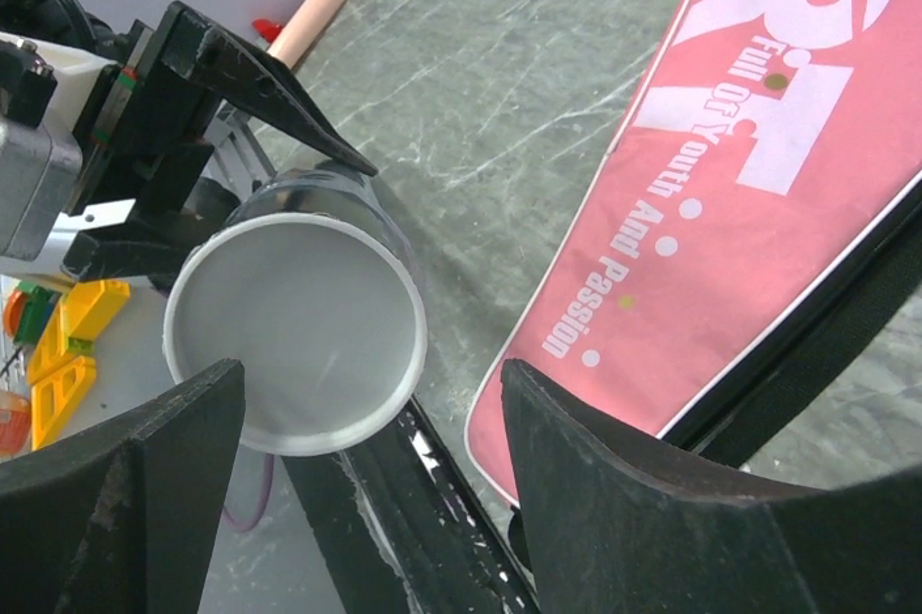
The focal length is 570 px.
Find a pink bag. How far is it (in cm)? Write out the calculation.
Pixel: (770, 153)
Edges: (595, 180), (812, 293)
Size in the image = √((812 - 595)² + (293 - 180)²) = 245 px
Real size ≈ 13.4 cm
Distance = focal length × real size / size in the image = 570 × 13.4 / 245 = 31.2 cm
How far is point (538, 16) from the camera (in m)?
0.462
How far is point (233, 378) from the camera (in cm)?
13.7
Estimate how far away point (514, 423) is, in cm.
13.2
